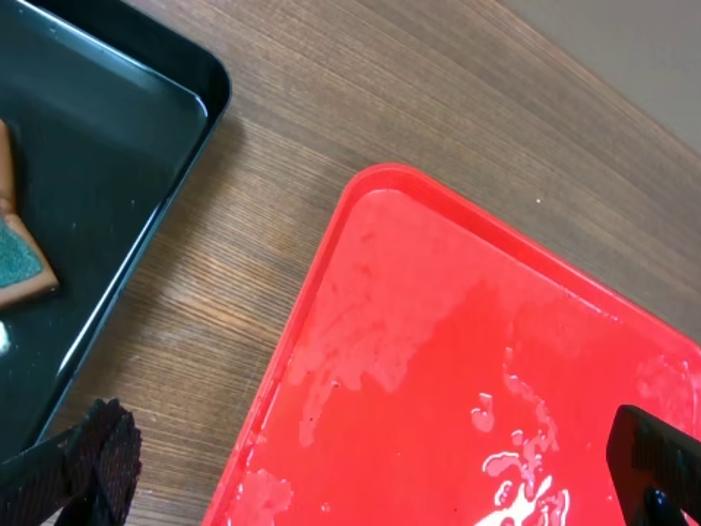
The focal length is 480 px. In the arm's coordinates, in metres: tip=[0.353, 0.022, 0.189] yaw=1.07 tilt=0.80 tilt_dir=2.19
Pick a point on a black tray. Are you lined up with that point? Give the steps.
Black tray: at (104, 89)
Where the gripper would land if it went straight down: (227, 399)
Offset right in the picture ≈ -0.086 m
Offset up in the picture ≈ 0.176 m
Picture right, in the arm's axes = (cos(yaw), sin(yaw)) = (cos(1.07), sin(1.07)) = (0.480, 0.877)
Picture up, in the arm's axes = (-sin(yaw), cos(yaw)) = (-0.877, 0.480)
Move = offset right * picture right + offset up * picture up = -0.086 * (0.480, 0.877) + 0.176 * (-0.877, 0.480) = (-0.196, 0.009) m
Target = tip + move = (0.353, 0.022) + (-0.196, 0.009) = (0.157, 0.031) m
Distance to move = sqrt((-0.196)^2 + 0.009^2) = 0.196 m
Lined up (within 0.02 m)? 0.196 >= 0.02, so no
